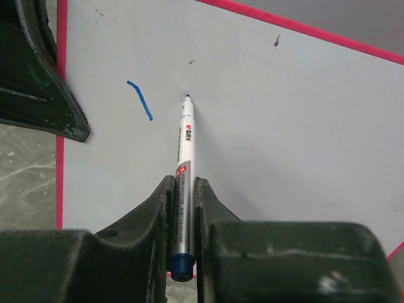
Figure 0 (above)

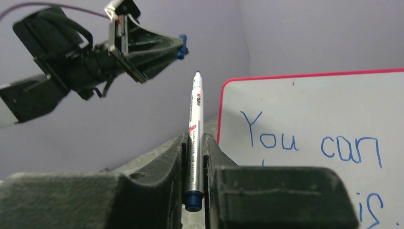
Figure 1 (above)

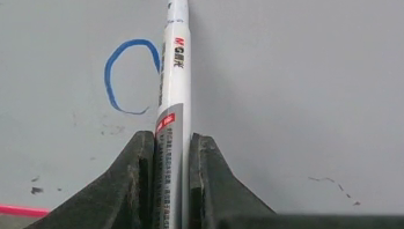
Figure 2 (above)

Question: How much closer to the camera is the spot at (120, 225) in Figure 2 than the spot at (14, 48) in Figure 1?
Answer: 43.6 cm

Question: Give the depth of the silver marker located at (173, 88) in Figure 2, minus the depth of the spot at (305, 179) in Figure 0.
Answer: -12.7 cm

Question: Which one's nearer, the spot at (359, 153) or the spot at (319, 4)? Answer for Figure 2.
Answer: the spot at (319, 4)

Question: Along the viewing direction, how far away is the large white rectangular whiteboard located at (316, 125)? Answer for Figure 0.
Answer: around 24.0 cm

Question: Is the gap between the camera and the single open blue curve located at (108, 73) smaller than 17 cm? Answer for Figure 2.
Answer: no

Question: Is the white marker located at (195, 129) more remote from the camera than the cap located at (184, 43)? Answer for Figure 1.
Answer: no

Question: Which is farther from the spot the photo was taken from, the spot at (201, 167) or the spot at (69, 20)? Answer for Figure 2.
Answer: the spot at (69, 20)

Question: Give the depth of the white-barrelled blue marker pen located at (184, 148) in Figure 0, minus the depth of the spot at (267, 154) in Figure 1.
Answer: -20.5 cm

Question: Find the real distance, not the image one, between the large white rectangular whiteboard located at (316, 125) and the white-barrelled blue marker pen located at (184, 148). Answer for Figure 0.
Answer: around 13.5 cm

